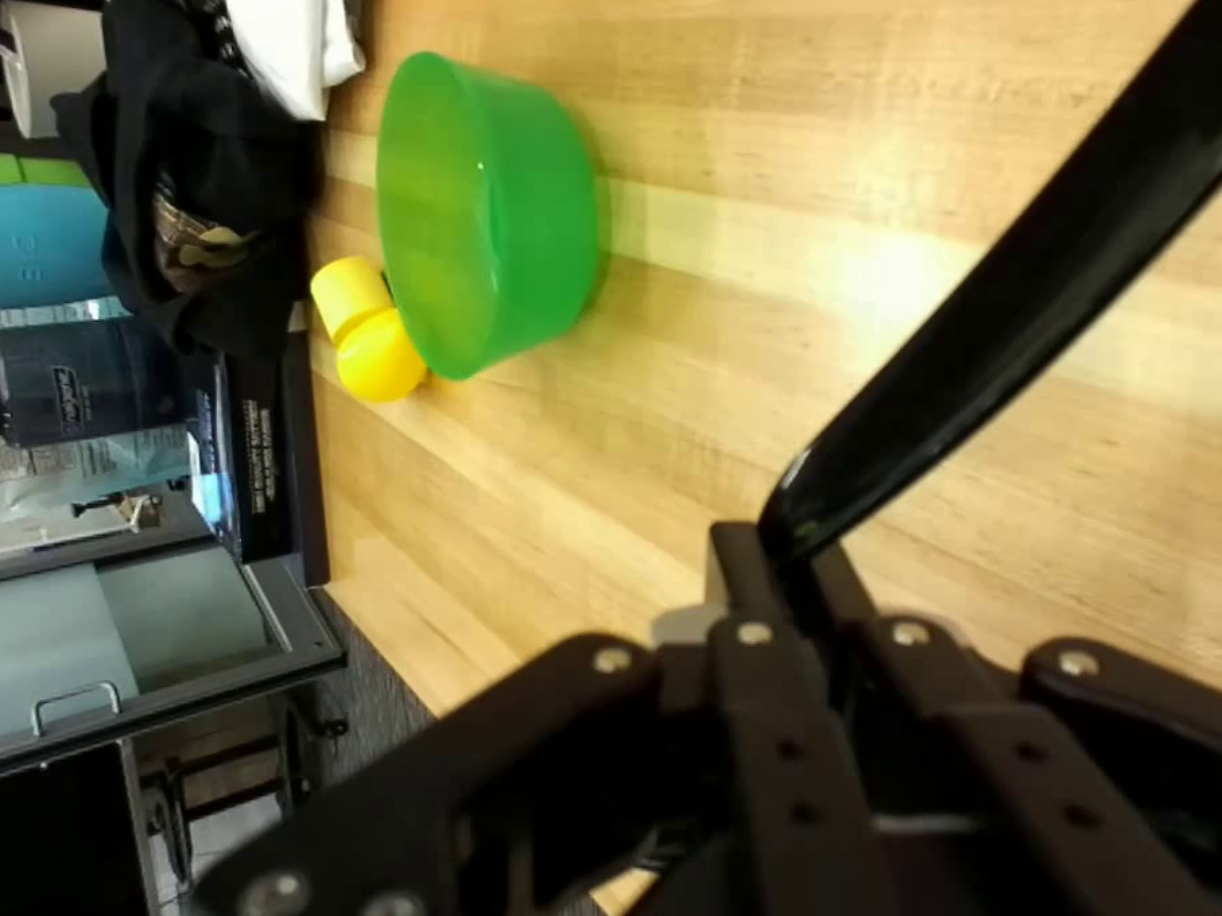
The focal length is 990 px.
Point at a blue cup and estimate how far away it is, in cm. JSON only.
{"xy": [42, 244], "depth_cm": 67.2}
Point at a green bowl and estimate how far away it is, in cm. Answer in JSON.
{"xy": [558, 222], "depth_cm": 34.4}
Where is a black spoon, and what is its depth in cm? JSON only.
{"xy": [1030, 318], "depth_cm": 11.2}
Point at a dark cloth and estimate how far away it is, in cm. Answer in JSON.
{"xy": [208, 148], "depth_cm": 54.9}
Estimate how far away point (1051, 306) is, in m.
0.110
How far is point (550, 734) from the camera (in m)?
0.104
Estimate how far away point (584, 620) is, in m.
0.440
